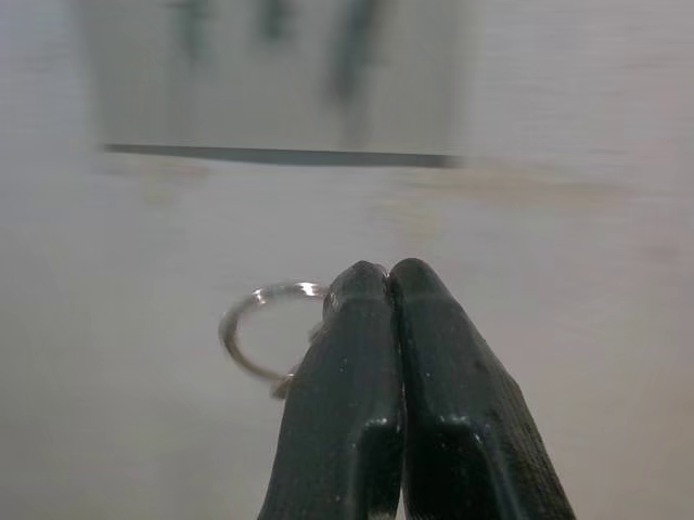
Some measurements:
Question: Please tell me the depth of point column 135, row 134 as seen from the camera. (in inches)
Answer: 14.7 in

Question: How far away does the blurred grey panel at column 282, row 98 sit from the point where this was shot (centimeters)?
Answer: 32.5 cm

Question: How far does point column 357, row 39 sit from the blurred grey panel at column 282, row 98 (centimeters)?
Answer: 6.9 cm

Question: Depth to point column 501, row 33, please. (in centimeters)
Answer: 27.6 cm

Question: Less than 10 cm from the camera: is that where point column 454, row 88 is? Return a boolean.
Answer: false

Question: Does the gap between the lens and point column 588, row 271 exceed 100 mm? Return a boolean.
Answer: true

